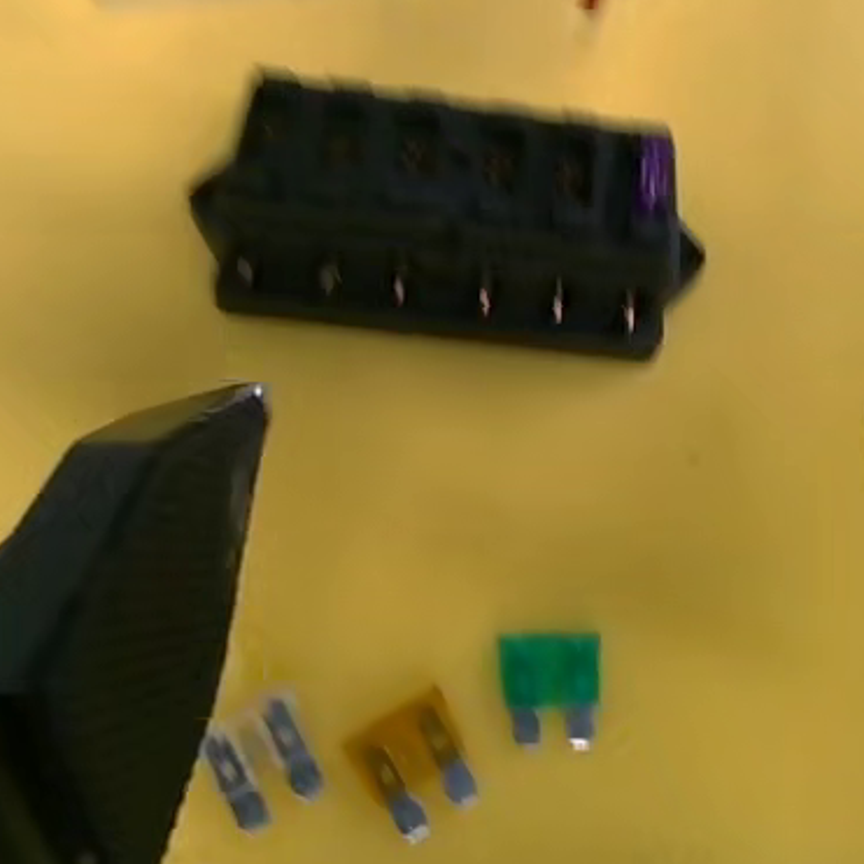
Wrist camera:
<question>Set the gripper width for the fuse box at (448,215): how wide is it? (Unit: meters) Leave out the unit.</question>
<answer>0.046</answer>
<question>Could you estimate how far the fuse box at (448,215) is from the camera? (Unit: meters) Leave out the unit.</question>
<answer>0.172</answer>
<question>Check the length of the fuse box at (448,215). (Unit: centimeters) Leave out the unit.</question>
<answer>10.7</answer>
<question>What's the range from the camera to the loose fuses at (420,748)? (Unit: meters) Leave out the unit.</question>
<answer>0.151</answer>
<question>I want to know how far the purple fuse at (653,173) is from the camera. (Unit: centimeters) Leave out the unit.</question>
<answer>18.1</answer>
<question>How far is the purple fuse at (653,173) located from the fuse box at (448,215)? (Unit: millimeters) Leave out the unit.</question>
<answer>42</answer>
